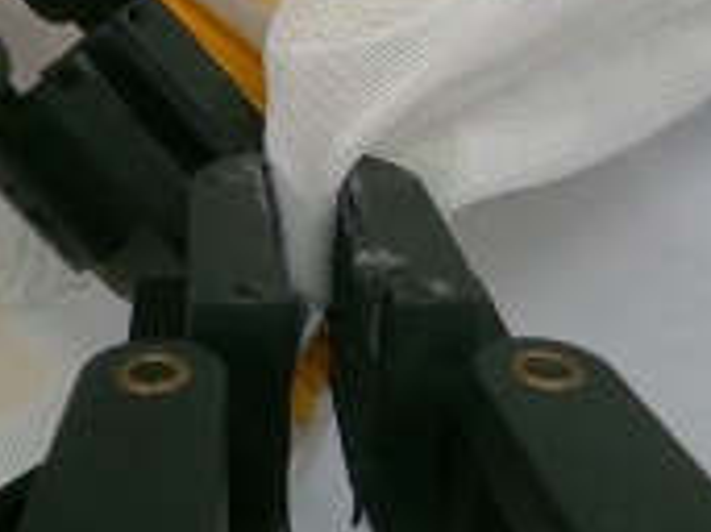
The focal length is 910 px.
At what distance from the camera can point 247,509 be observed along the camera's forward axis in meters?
0.078

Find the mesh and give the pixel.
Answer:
(446,97)

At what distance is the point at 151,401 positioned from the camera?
0.065 metres

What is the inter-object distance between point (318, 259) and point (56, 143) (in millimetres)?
36

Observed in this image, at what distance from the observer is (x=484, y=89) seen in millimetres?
118

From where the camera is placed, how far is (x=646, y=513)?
5.8 cm

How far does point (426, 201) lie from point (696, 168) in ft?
0.285

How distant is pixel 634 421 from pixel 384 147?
0.167 feet

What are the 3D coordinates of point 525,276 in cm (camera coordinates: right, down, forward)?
(2.9, 0.1, 16.0)

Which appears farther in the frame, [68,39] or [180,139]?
[68,39]

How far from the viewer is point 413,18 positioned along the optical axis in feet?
0.350

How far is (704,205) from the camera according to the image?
0.160m

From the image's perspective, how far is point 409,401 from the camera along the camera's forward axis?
3.06 inches

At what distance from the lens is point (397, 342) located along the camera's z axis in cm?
7.6

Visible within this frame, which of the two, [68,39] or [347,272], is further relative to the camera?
[68,39]

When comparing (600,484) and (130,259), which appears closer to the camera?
(600,484)

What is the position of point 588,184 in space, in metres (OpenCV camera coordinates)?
(0.040, -0.014, 0.164)

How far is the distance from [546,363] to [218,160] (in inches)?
1.96
